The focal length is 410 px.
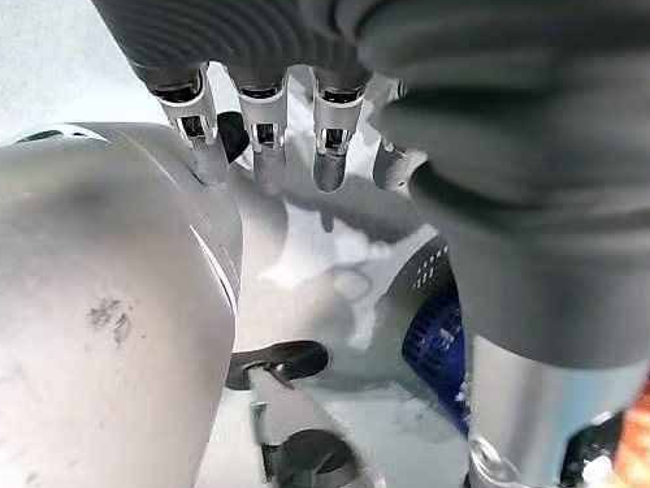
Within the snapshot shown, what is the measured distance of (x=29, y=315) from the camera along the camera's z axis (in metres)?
0.079

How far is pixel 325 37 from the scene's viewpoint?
82 millimetres

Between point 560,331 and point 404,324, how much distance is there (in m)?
0.674

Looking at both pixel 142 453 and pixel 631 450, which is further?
pixel 631 450

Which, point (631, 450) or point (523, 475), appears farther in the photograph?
point (631, 450)

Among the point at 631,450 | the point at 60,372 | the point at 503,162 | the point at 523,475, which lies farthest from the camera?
the point at 631,450

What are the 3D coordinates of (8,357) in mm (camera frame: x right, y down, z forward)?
(-60, 21, 73)

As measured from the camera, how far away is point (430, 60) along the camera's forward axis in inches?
2.41

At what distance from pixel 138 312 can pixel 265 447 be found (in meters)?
0.373

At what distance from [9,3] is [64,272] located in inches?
24.01

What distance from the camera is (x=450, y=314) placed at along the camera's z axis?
0.618m

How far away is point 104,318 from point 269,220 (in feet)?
1.822

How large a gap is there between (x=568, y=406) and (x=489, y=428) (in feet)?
0.075

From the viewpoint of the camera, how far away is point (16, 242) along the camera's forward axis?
86 millimetres

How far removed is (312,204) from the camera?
2.110ft

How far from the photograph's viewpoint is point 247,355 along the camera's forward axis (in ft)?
2.006

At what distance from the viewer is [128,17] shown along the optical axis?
74 mm

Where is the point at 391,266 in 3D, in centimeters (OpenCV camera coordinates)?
(11.2, 3.9, 69.1)

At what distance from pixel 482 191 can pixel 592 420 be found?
55mm

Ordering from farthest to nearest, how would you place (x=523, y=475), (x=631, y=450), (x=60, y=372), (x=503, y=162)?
(x=631, y=450) > (x=523, y=475) > (x=60, y=372) > (x=503, y=162)

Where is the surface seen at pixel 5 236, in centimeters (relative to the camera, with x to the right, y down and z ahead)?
(-6.9, -0.2, 8.6)

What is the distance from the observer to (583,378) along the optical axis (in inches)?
2.96
